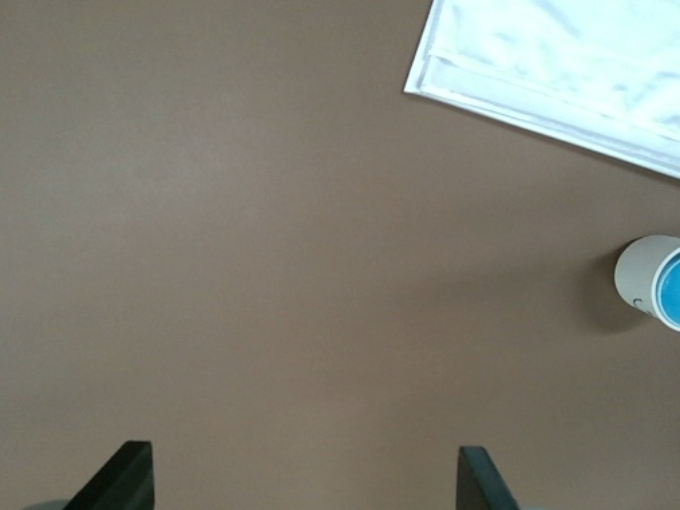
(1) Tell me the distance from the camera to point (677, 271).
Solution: approximately 56.3 cm
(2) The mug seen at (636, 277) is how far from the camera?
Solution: approximately 55.2 cm
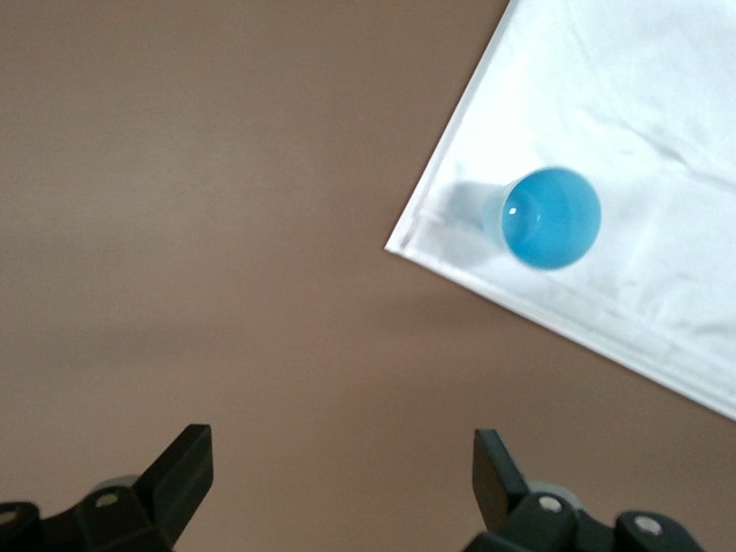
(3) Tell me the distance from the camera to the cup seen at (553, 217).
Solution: approximately 38.2 cm
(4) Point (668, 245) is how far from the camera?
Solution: approximately 41.4 cm
